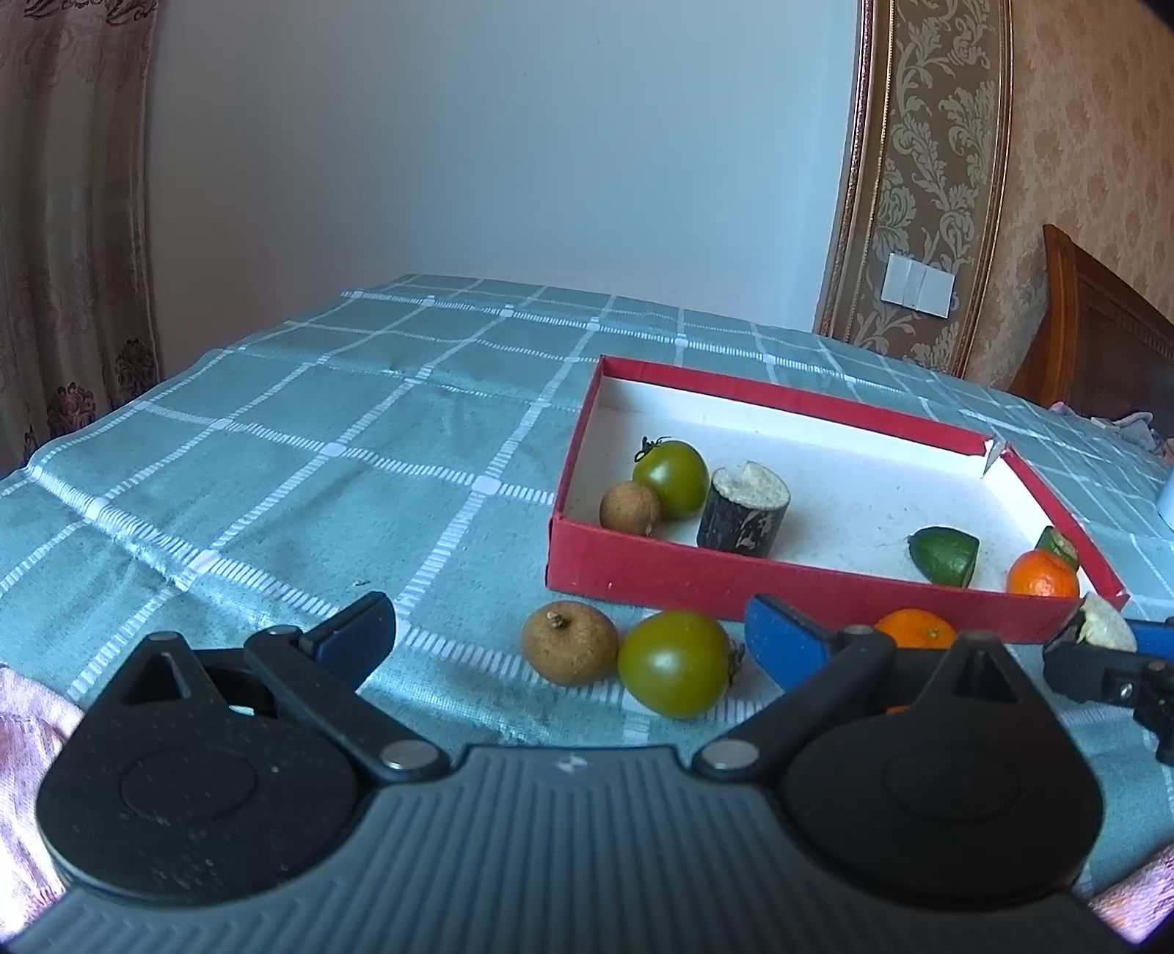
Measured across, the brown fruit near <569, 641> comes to 3.0 cm.
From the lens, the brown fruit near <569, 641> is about 15.6 cm away.
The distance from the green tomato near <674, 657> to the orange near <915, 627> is 8.7 cm.
